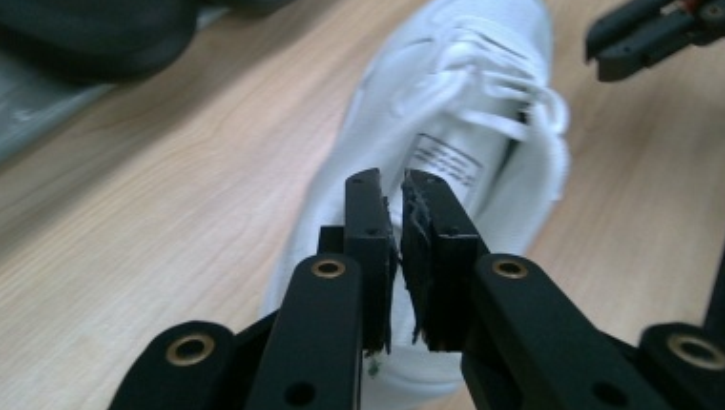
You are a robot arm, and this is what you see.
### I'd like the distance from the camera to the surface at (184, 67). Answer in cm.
24.0 centimeters.

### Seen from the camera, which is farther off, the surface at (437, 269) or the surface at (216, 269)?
The surface at (216, 269).

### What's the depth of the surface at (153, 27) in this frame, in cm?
20.2 centimeters.

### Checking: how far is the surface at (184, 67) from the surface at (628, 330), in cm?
31.1 centimeters.

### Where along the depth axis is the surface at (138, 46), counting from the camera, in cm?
19.7 centimeters.

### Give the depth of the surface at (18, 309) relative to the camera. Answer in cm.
17.5 centimeters.

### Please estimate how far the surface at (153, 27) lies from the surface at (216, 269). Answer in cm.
12.5 centimeters.

